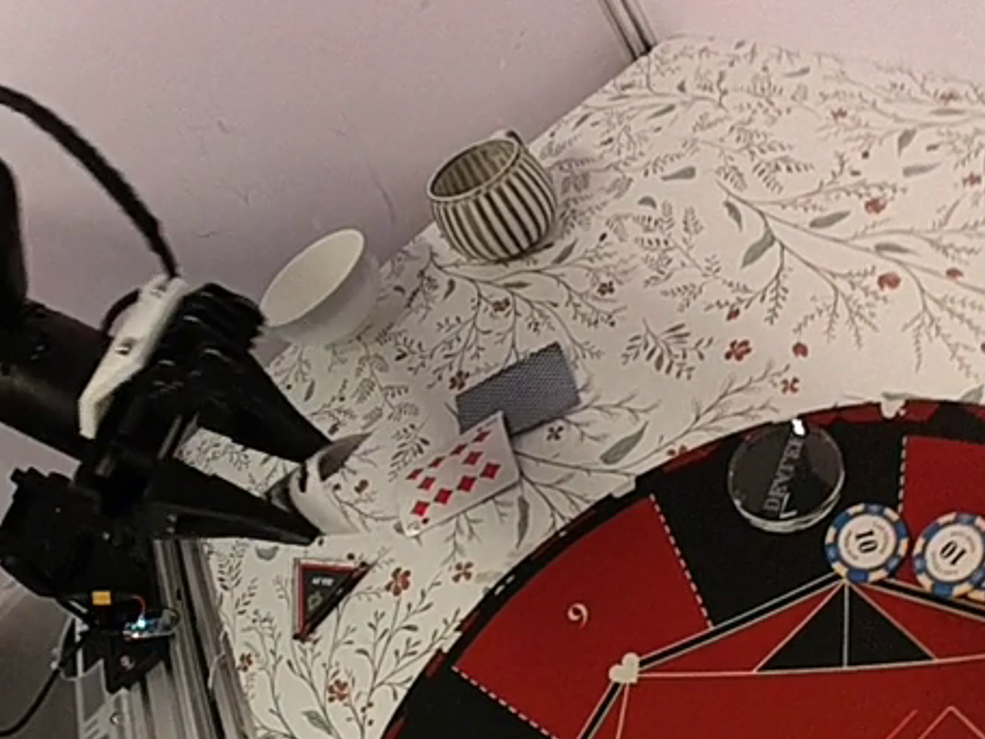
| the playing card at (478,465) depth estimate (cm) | 46.2 |
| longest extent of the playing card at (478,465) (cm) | 8.6 |
